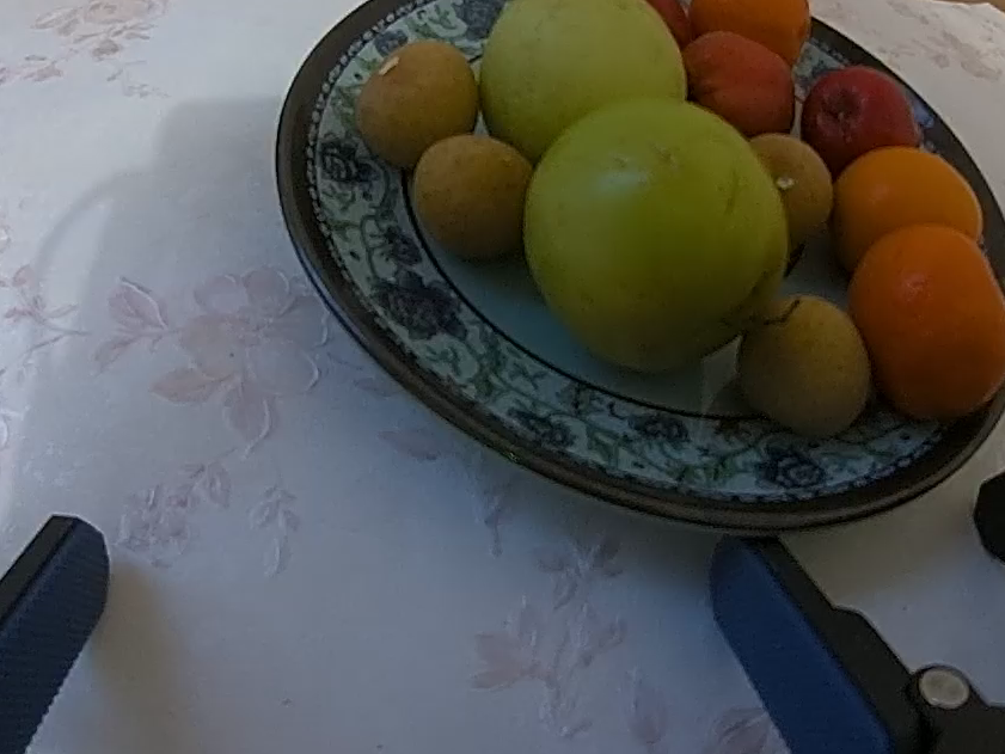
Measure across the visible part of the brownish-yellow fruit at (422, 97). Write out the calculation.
True size ≈ 2.7 cm
Endpoints: (361, 135), (470, 68)
Size in pixels = sqrt((470 - 361)^2 + (135 - 68)^2) = 128 px
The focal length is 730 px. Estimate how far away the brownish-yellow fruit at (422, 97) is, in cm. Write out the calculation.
Depth = focal length * true size / size in pixels = 730 * 2.7 / 128 = 15.4 cm
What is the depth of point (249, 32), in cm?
21.9
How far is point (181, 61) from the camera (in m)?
0.209
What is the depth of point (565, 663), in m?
0.100
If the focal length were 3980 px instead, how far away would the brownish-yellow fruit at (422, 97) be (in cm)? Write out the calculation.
Depth = focal length * true size / size in pixels = 3980 * 2.7 / 128 = 84.0 cm
